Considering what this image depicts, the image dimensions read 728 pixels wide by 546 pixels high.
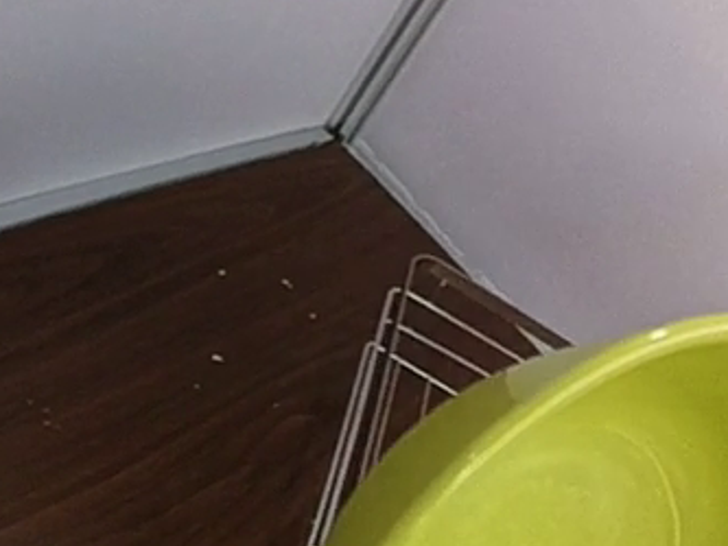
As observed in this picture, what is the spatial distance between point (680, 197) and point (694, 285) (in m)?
0.087

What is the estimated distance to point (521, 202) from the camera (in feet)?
2.516

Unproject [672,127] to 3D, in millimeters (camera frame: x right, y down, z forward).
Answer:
(295, -137, 653)

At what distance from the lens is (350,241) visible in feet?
2.278

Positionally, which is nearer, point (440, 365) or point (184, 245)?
point (184, 245)

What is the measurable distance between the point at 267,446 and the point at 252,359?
73 millimetres

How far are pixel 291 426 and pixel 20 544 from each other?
21.2cm

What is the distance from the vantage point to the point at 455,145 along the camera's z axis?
2.599ft

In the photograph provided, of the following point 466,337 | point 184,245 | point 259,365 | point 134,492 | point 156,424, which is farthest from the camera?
point 466,337

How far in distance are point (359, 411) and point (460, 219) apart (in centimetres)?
32.7

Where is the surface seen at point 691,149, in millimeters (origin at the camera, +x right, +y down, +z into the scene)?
(313, -116, 648)

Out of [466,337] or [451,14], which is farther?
[451,14]

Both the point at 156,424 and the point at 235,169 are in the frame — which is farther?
the point at 235,169

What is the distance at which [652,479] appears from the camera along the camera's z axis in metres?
0.130

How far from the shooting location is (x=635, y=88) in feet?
2.180

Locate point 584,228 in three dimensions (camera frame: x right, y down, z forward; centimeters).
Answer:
(22.7, -4.6, 73.3)

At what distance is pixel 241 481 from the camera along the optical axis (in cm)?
45.9

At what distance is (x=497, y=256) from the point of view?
0.799 m

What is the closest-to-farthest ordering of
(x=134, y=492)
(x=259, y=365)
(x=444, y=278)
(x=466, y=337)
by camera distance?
1. (x=134, y=492)
2. (x=259, y=365)
3. (x=466, y=337)
4. (x=444, y=278)

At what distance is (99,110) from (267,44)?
6.88 inches

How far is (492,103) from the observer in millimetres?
755

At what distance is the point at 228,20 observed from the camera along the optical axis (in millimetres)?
561

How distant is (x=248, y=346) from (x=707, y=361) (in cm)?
45.6
